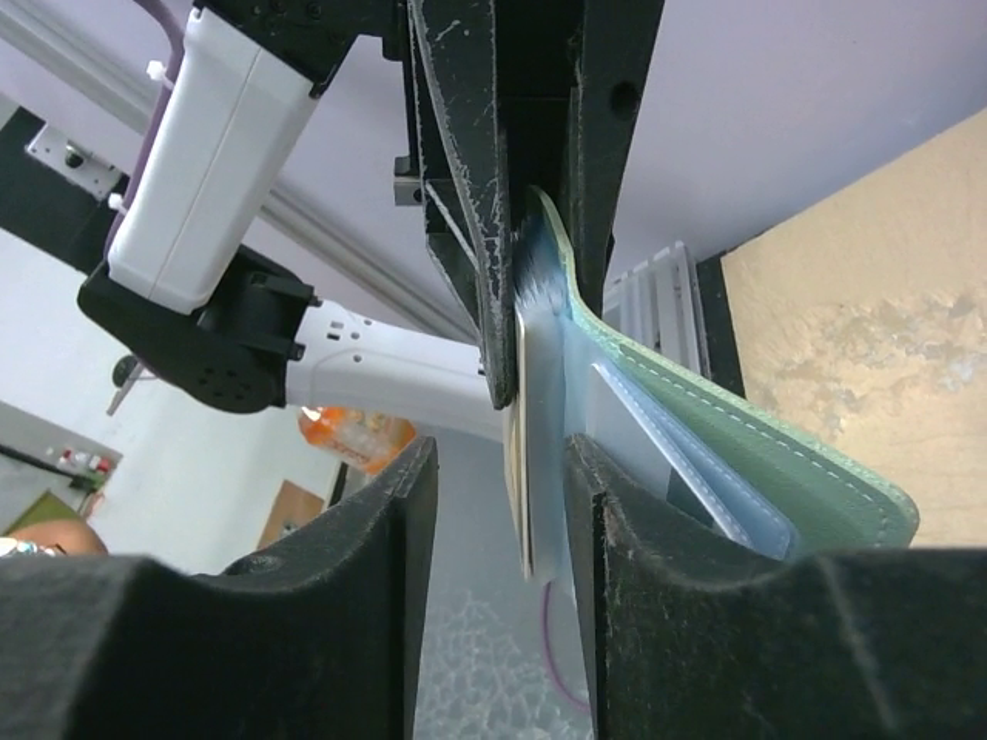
<question>How much do the fingers need to go left or right to get in line with the small grey-green wallet-like card holder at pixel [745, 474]?</question>
<answer>right 0.045 meters</answer>
